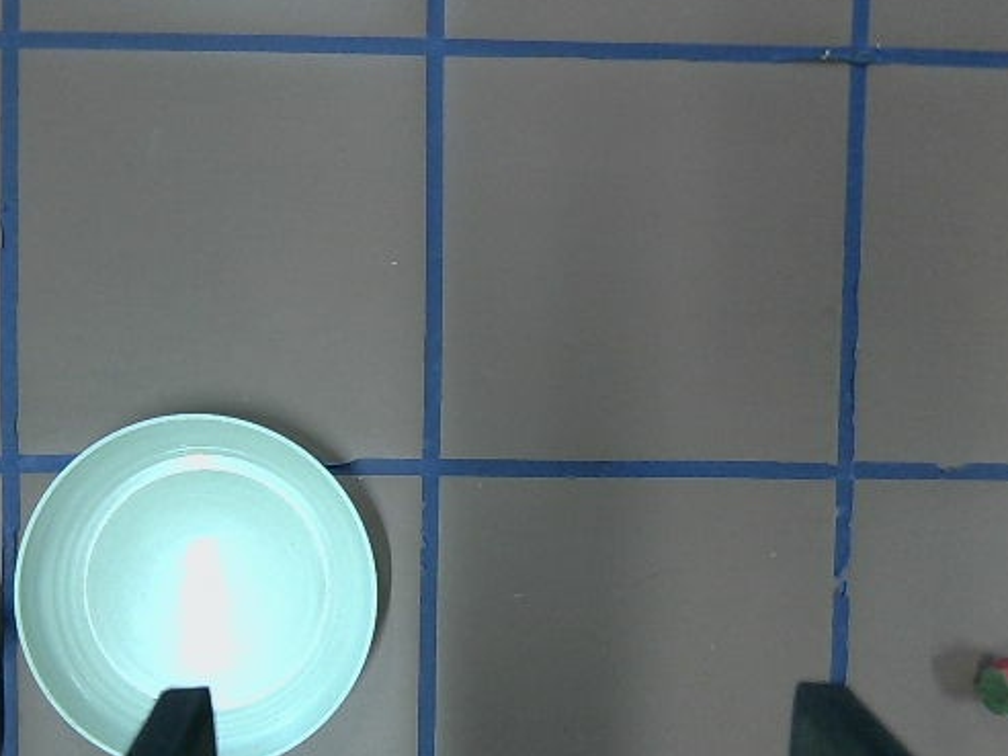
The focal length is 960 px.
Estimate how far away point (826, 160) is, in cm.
53.6
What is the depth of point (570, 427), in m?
0.540
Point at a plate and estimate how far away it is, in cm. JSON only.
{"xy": [195, 554], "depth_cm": 53.5}
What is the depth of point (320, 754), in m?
0.546
